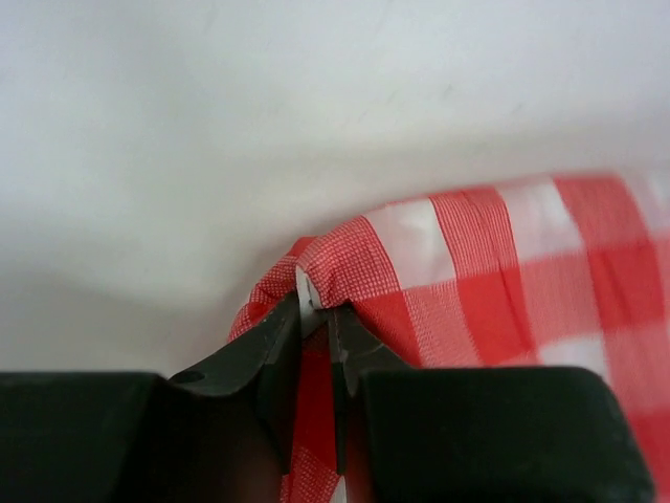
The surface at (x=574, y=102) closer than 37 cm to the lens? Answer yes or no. Yes
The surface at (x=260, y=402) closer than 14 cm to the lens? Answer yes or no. Yes
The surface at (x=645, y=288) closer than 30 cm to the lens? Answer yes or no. Yes
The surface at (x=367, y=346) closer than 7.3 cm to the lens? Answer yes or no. No
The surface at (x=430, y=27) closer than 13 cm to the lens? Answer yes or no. No
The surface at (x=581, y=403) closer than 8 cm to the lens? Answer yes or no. Yes
